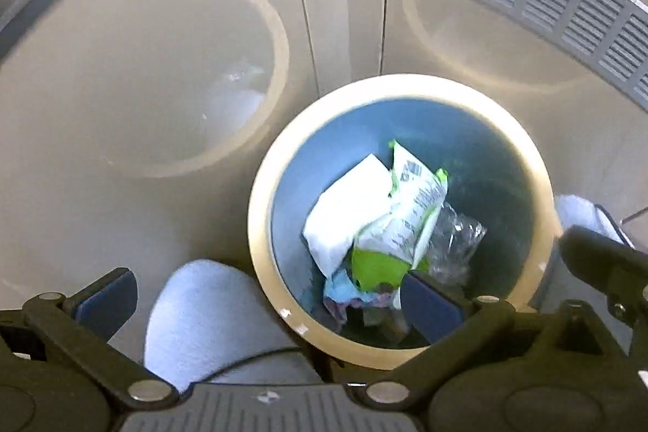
Taking its longest dimension, the white napkin measures about 0.140 meters.
The white napkin has a width of 0.065 meters.
The white napkin lies at roughly 0.480 meters from the camera.
Comparing the metal vent grille with the round bin, the nearer to the camera is the metal vent grille.
